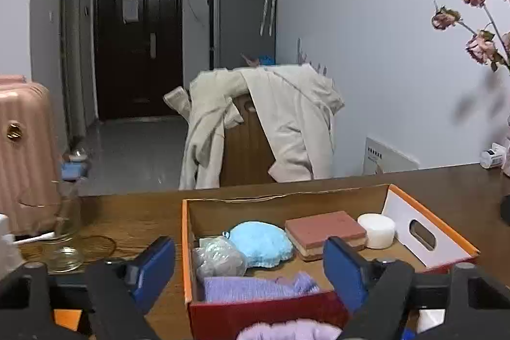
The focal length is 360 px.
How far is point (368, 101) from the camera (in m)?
1.697
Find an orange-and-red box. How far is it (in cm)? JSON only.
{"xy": [451, 243], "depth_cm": 40.1}
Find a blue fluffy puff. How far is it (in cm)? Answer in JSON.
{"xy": [262, 243], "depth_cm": 46.6}
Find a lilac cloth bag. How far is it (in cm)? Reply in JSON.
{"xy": [256, 288], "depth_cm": 36.4}
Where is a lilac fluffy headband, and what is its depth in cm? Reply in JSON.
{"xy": [288, 332], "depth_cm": 28.3}
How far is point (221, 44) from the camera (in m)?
3.017
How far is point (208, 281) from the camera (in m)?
0.389
